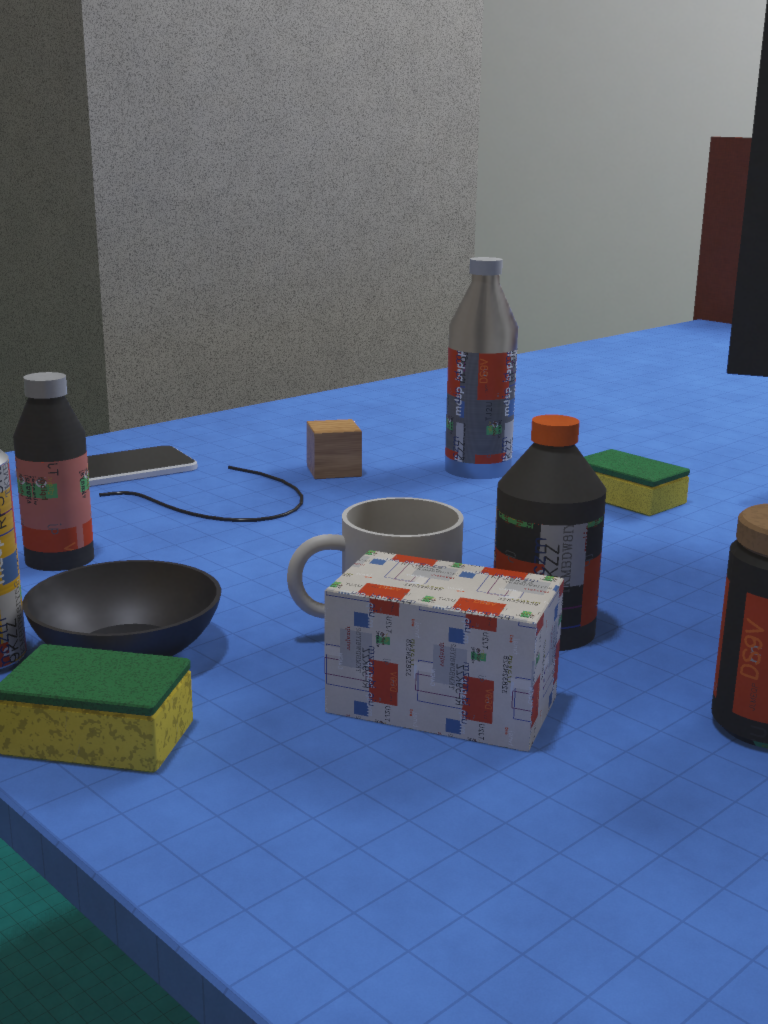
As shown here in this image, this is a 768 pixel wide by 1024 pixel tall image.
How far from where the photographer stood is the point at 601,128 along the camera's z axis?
305.4cm

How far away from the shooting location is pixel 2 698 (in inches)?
23.90

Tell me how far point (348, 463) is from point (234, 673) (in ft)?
1.364

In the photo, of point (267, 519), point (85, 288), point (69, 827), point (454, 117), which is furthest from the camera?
point (454, 117)

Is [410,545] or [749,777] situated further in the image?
[410,545]

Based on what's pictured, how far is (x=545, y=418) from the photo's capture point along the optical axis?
0.740 meters

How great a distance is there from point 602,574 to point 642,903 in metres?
0.392

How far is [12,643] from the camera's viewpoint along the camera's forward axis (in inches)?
28.00

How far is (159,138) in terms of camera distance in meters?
1.635

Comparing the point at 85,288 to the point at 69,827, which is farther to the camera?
the point at 85,288

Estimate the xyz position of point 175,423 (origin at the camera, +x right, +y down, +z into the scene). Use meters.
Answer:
(-0.231, -0.098, 1.291)

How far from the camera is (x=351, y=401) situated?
55.15 inches

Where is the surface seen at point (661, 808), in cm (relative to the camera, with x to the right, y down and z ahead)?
(13.8, 14.8, 58.1)

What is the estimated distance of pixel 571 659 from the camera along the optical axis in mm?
739

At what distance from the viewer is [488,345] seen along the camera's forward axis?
1065mm

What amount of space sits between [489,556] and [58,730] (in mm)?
403

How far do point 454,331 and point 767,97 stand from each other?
32.9cm
